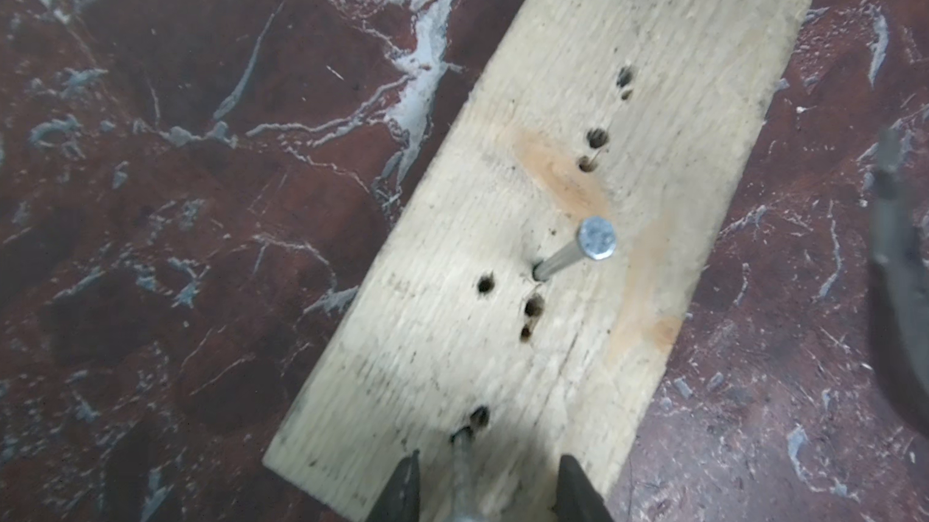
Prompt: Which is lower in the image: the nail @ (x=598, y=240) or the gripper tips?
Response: the gripper tips

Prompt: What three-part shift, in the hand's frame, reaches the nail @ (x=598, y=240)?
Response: right 1.8 cm, then up 5.8 cm, then back 0.2 cm

